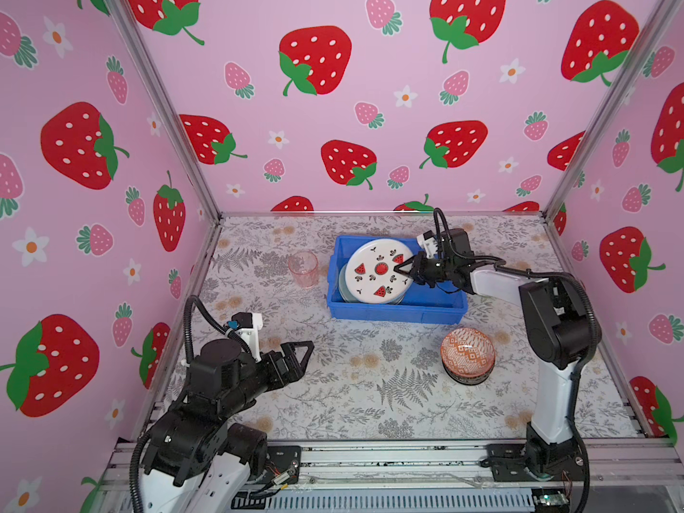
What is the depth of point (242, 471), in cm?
62.8
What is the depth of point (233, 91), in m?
0.94
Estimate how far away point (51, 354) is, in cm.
62.2
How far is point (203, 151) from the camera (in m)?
1.08
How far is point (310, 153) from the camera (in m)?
1.09
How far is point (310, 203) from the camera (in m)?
1.25
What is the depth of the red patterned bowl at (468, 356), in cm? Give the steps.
Endpoints: (468, 328), (468, 385)
True size ≈ 12.8 cm
Size in the image = 385 - 328 = 57 px
Focal length ≈ 350 px
Distance = focal length * true size / size in the image = 350 * 12.8 / 57 = 78.6 cm
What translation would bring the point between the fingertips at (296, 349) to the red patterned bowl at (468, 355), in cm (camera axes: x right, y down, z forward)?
38.4, 5.2, 13.0
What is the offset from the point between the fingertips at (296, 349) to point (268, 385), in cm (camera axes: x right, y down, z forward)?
-2.9, 3.3, -10.0
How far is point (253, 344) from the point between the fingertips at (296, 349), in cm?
10.9
